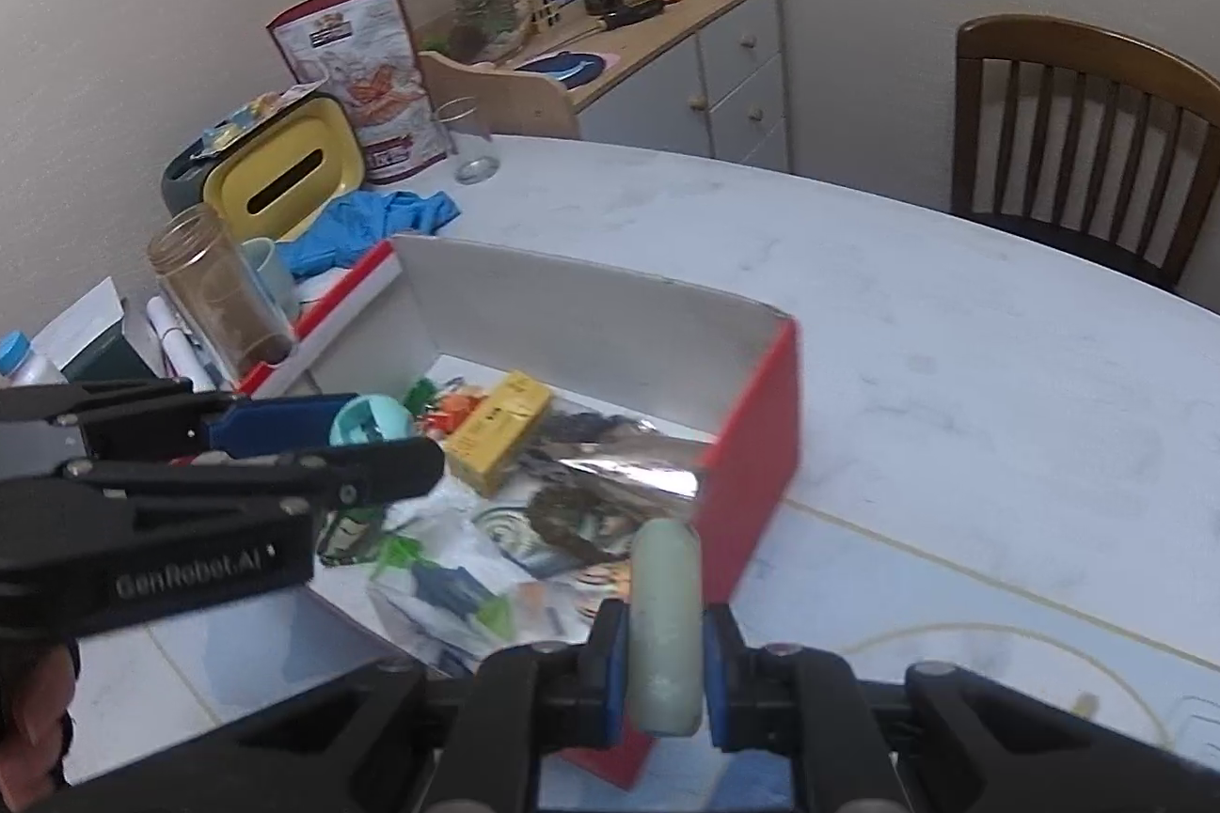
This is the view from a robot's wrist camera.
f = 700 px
<question>After a horizontal flip of this frame, like a selfie preview, where would the sharpener appear: left or right?
A) right B) left</question>
<answer>A)</answer>
<question>If you stood beside the camera facing the same way as the lens, which side is the sharpener on, right or left?
A) right B) left</question>
<answer>B)</answer>
<question>Printing this photo line by line beginning at the top, would the yellow packet at (500, 428) start printing later than the pale green eraser?
A) yes B) no</question>
<answer>B)</answer>
